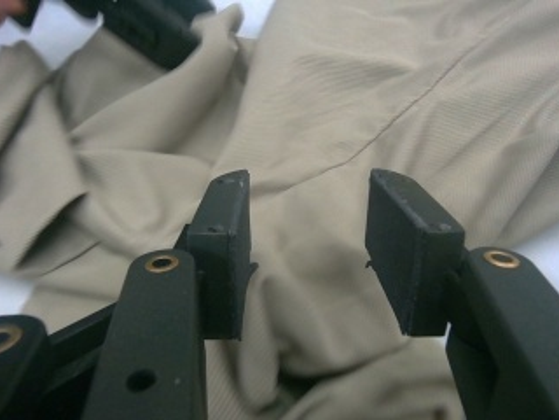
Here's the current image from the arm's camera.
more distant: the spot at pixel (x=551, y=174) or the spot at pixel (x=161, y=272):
spot at pixel (x=551, y=174)
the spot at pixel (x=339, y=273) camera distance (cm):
15
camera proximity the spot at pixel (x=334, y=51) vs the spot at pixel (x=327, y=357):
spot at pixel (x=327, y=357)
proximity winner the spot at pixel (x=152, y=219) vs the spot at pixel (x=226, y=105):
spot at pixel (x=152, y=219)
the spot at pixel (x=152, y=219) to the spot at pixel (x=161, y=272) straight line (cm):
11
